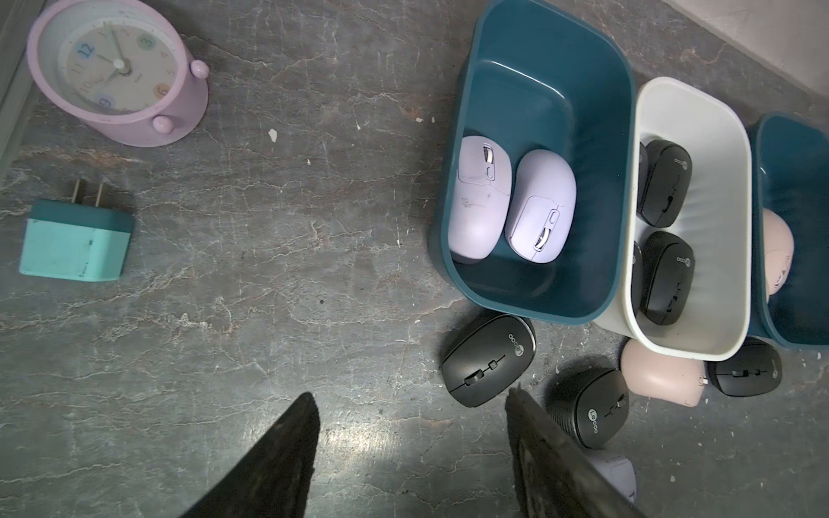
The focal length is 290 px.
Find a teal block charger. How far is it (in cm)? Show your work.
Position in the image: (76, 242)
Edges: (71, 279), (83, 205)
Span in pixels = √((83 - 71)² + (279 - 205)²) = 75 px
True span ≈ 4.5 cm
Distance from the camera = focal length × true span / span in pixels = 290 × 4.5 / 75 = 17.4 cm
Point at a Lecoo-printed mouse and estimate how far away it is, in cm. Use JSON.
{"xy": [590, 410], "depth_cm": 27.2}
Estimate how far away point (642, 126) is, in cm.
33.5
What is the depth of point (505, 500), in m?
0.273
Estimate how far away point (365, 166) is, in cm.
26.1
